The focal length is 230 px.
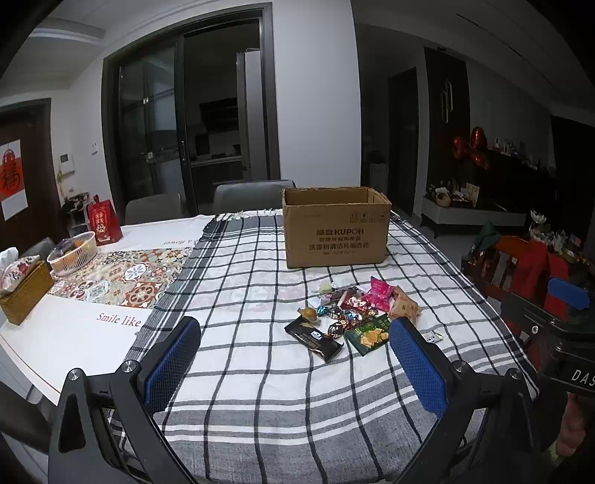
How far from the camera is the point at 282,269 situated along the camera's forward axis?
1.714ft

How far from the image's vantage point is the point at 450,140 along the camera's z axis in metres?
1.994

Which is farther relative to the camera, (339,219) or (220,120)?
(220,120)

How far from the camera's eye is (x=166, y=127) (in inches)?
56.26

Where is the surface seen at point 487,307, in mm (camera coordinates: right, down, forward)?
(401, 113, 339)

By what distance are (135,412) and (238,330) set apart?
332 mm

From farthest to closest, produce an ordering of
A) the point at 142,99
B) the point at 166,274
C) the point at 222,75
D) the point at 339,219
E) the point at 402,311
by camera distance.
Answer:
the point at 222,75, the point at 142,99, the point at 166,274, the point at 339,219, the point at 402,311

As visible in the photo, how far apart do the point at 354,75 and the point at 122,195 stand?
2.189 meters

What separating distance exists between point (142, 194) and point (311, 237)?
1919 millimetres

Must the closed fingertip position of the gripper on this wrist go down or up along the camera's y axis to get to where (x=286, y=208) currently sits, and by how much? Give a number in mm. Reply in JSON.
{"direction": "up", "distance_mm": 124}

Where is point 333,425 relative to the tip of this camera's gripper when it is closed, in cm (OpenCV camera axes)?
(4.6, 16.9, 8.1)

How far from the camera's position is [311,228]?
1.544 ft

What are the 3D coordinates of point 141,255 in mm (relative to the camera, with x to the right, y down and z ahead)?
(-498, 9, 621)

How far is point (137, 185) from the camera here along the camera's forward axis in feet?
5.391

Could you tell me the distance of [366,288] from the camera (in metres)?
0.444

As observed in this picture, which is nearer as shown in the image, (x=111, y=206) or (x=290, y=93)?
(x=111, y=206)

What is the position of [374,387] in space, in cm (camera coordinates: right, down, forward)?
(10.6, 17.8, 25.2)

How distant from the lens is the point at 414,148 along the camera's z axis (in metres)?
2.485

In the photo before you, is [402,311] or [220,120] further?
[220,120]

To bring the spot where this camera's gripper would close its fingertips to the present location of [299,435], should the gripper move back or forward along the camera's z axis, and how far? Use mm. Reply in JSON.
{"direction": "forward", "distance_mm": 72}

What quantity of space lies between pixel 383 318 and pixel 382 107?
3.894m

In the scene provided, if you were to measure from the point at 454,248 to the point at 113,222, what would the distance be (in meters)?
2.730

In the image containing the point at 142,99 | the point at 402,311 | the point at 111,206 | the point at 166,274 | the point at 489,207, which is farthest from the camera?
the point at 489,207

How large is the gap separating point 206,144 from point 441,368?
13.583 feet

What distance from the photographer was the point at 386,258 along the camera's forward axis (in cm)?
54.1

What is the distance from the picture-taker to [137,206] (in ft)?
3.037

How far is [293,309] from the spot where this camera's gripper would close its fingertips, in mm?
279
